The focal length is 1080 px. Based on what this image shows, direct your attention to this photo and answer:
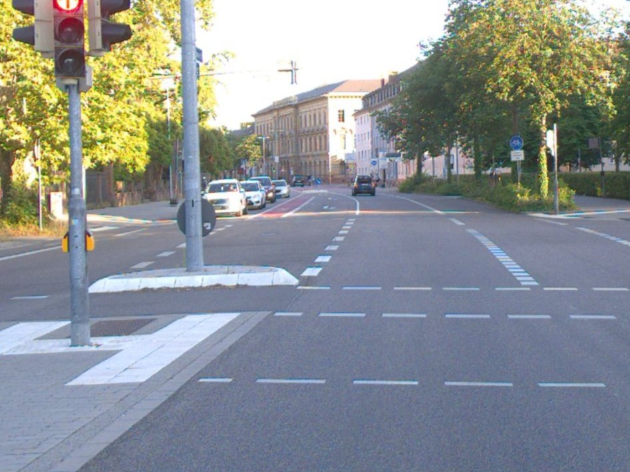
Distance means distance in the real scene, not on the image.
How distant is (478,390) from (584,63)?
43.8m

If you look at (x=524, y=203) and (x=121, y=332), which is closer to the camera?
(x=121, y=332)

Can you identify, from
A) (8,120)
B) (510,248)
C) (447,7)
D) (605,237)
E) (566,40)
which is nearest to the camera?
(510,248)

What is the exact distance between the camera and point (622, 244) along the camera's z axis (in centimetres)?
2326

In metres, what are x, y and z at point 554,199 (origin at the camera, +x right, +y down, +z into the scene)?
(9.71, -1.37, 43.22)

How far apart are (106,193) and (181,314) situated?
53.5 meters

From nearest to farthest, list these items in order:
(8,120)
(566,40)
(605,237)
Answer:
(605,237) → (8,120) → (566,40)

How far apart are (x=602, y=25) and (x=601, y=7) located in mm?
1084

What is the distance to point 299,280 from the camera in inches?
624

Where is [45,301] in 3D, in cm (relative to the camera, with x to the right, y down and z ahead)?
(-362, 83, 1522)

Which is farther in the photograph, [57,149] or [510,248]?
[57,149]

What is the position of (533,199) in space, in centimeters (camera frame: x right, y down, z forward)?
(887, -139, 4329)

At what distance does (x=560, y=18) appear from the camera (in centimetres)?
3996

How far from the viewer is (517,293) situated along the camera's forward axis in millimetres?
14199

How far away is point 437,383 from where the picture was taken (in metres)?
8.00

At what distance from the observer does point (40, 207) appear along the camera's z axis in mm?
38172

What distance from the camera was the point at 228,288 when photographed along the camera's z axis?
50.6 ft

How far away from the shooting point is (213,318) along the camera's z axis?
12.0m

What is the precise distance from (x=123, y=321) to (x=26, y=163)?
1077 inches

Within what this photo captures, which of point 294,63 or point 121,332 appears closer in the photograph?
point 121,332

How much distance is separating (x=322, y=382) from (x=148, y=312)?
5260 mm

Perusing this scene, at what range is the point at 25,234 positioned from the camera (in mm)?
37021

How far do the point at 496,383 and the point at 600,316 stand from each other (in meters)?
4.20
